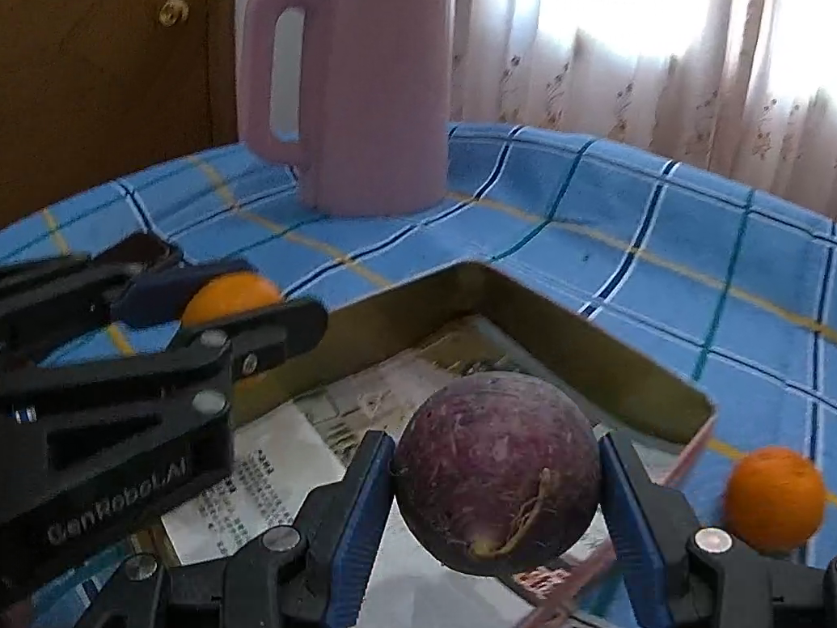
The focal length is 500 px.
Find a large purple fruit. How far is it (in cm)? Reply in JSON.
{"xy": [497, 460], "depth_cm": 9.4}
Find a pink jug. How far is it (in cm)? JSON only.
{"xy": [367, 150], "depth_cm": 37.8}
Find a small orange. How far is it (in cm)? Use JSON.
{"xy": [776, 493], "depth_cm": 16.4}
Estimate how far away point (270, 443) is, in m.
0.197
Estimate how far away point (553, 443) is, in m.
0.098
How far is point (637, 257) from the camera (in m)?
0.368
